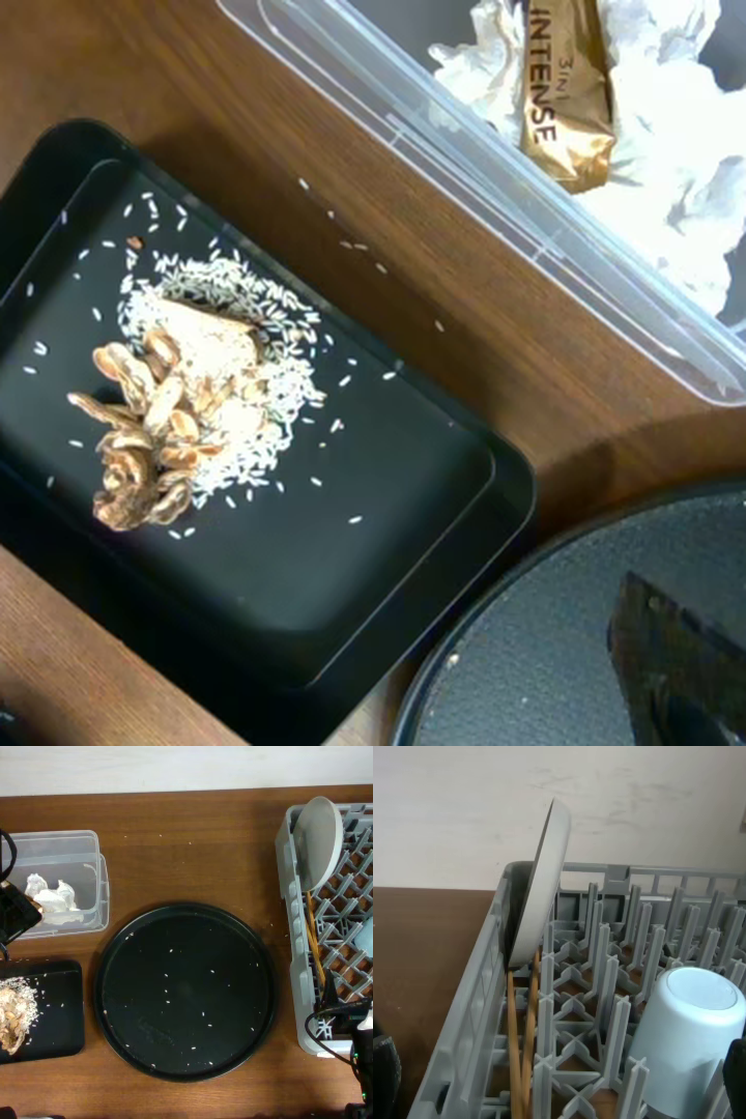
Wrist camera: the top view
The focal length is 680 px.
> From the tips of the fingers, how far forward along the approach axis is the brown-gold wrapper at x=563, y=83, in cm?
22.8 cm
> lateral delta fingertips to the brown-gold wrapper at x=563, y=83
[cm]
right by 11.2 cm
